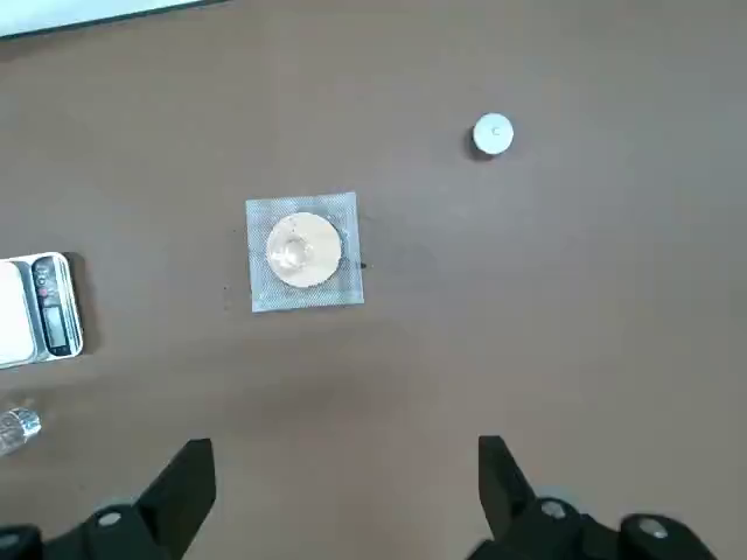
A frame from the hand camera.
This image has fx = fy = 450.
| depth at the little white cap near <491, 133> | 0.588 m. |
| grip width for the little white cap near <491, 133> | 0.051 m. |
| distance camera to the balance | 0.619 m. |
